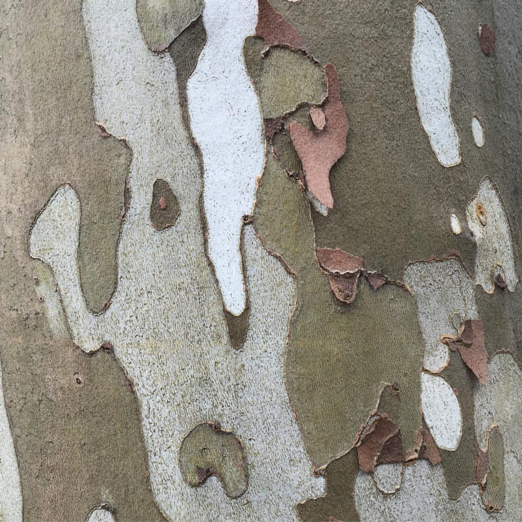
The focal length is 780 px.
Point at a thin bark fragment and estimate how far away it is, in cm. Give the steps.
Position in the image: (323, 142)
Edge pixels: (315, 195), (333, 67)
Size in pixels = sqrt((333 - 315)^2 + (195 - 67)^2) = 129 px
Actual size: about 10.5 cm
Distance = focal length * actual size / size in pixels = 780 * 10.5 / 129 = 63.5 cm
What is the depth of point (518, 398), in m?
0.69
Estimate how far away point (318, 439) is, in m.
0.62
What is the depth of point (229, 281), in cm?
62.7
